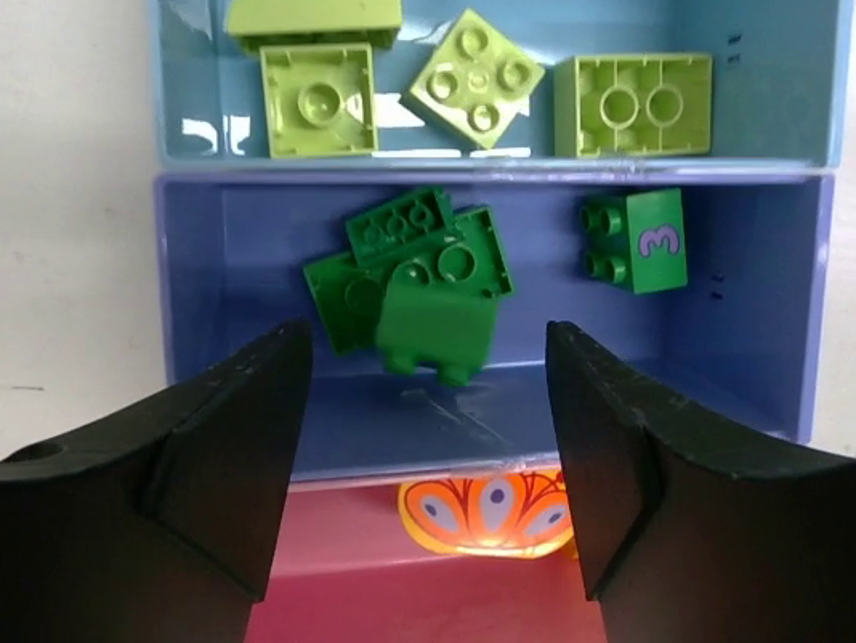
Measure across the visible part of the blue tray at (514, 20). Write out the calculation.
Physical size ≈ 16.4 cm
Edge pixels: (153, 20), (848, 20)
Apparent size = 848 − 153 = 695 px
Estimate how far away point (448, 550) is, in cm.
20.1
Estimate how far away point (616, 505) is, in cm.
8.3
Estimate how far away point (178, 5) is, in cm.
14.6
